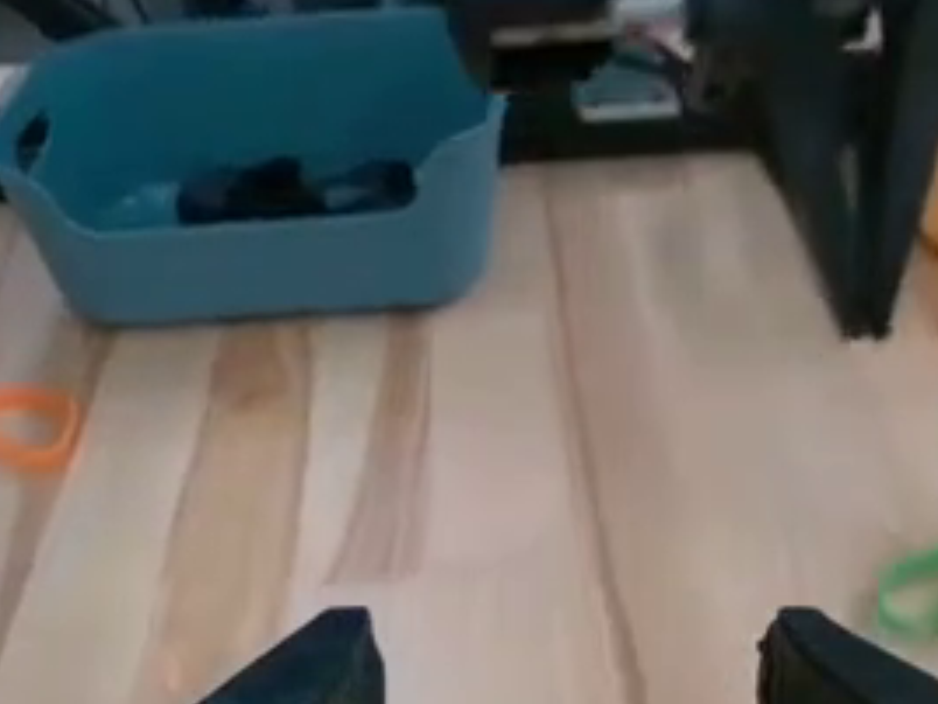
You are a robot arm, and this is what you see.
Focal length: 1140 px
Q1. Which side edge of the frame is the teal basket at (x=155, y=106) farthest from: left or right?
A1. Right.

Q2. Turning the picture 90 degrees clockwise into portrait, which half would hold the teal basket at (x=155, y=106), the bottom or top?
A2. Top.

